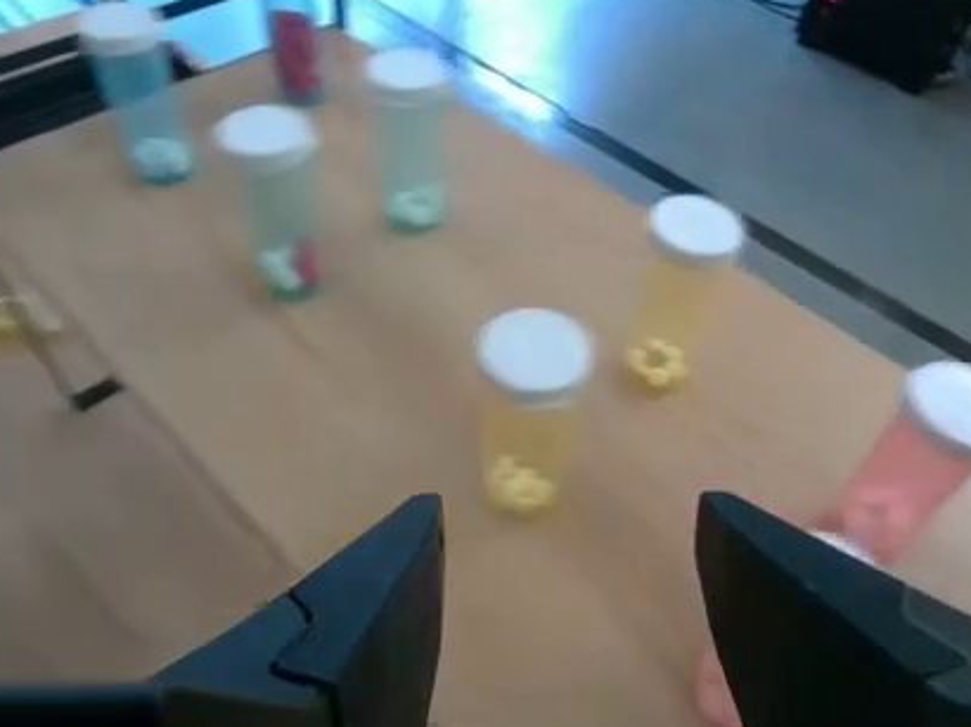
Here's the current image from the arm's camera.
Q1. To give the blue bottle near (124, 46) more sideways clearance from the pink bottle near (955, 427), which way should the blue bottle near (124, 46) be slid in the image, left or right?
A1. Left.

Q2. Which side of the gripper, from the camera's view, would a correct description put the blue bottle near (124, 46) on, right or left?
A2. Left.

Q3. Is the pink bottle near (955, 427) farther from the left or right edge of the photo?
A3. Left.

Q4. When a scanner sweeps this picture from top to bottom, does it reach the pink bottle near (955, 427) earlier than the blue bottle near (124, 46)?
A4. No.

